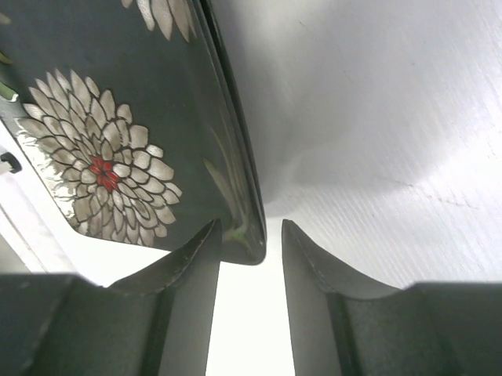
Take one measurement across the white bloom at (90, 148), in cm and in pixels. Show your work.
Physical size ≈ 13.7 cm
Edge pixels: (47, 83), (152, 241)
Apparent size = sqrt((152 - 47)^2 + (241 - 83)^2) = 190 px
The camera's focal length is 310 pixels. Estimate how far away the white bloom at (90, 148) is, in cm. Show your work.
Distance = focal length * physical size / apparent size = 310 * 13.7 / 190 = 22.4 cm
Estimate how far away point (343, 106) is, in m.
0.132
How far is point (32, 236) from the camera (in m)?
0.419
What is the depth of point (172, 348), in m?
0.066
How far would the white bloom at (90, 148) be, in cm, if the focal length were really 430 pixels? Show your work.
Distance = focal length * physical size / apparent size = 430 * 13.7 / 190 = 31.0 cm
